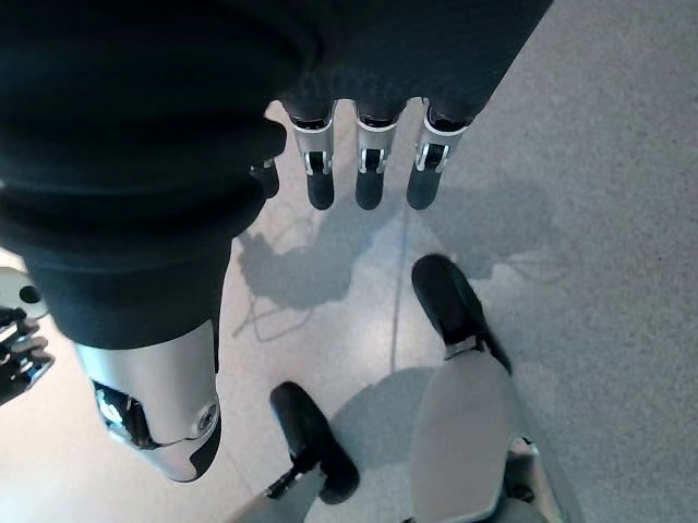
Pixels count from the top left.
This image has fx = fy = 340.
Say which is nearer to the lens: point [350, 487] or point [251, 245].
Point [350, 487]
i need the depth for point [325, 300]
56.8cm
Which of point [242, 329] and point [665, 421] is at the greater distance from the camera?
Point [242, 329]
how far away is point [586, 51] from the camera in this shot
43.4cm
